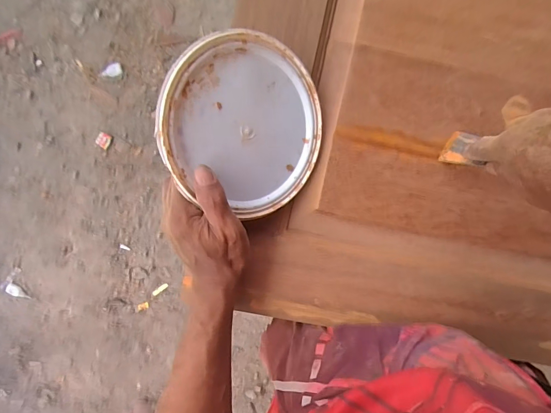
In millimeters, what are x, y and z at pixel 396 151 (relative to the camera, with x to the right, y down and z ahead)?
(139, -64, 407)

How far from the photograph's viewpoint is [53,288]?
48.16 inches

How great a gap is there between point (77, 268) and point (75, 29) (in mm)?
779

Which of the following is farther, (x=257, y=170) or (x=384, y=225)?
(x=384, y=225)

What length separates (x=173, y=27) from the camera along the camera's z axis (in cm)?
111.4

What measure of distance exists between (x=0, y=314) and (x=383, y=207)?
1.408 meters

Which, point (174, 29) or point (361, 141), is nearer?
point (361, 141)

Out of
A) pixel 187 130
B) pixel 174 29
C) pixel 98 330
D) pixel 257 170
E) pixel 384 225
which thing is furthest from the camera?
pixel 98 330

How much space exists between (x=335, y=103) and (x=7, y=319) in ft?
4.621

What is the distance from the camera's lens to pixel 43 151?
3.823ft

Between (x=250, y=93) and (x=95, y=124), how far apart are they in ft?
3.264

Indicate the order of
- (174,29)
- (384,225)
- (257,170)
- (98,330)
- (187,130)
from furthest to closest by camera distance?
(98,330) → (174,29) → (384,225) → (257,170) → (187,130)

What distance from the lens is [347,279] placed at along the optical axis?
16.61 inches

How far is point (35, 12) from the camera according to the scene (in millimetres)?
1113

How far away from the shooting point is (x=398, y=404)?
28.3 cm

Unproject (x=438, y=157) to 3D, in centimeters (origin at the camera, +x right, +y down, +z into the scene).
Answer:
(18.5, -5.6, 40.3)

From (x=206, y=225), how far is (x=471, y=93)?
33.3 cm

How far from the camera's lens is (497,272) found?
43.4 cm

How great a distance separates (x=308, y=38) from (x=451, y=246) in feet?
0.960

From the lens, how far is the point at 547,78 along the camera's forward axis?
0.405m

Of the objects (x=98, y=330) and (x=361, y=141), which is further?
(x=98, y=330)

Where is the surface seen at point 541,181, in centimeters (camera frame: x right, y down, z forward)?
(19.5, -1.8, 26.0)

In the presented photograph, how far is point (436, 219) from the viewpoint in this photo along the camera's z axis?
42.3cm
